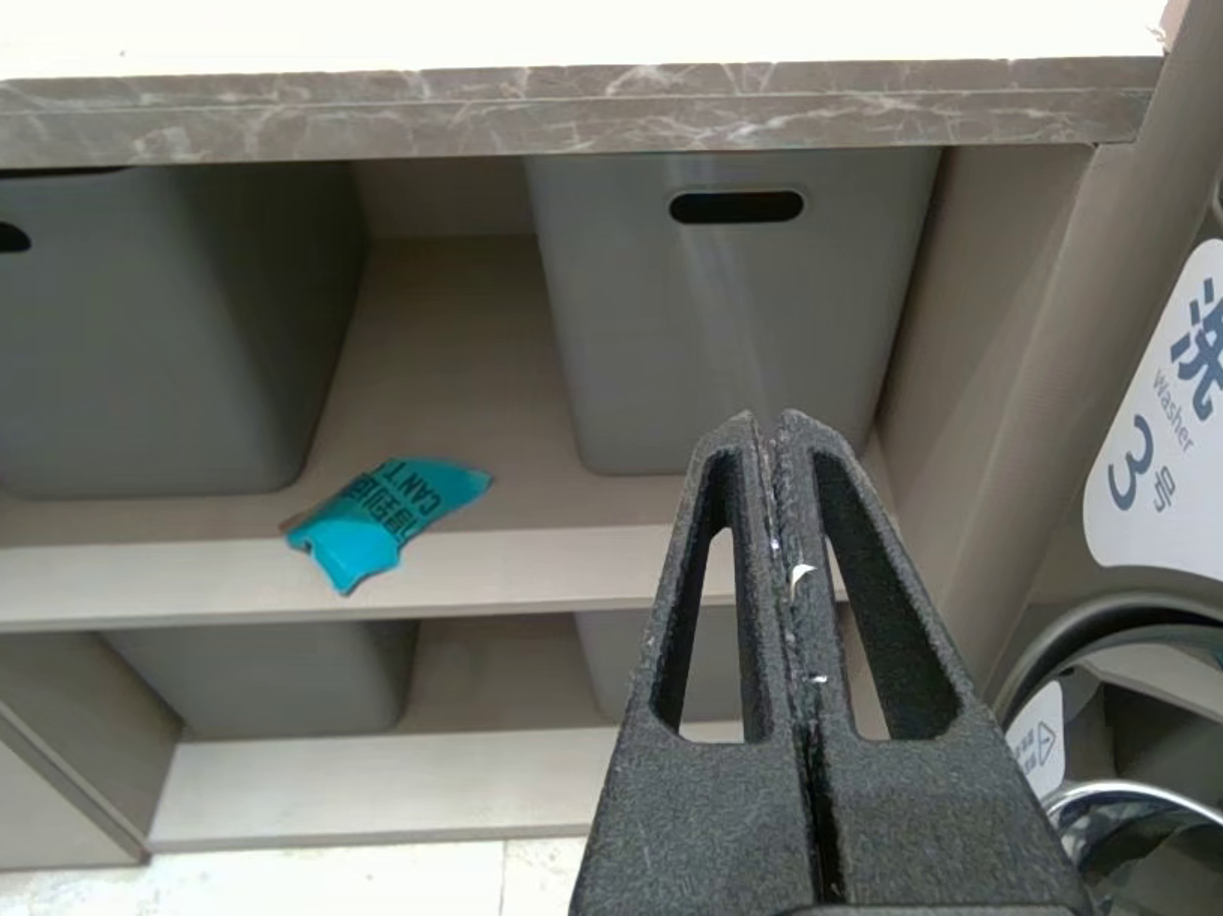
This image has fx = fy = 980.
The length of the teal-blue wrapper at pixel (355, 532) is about 13cm.
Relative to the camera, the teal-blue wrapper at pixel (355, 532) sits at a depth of 71cm.
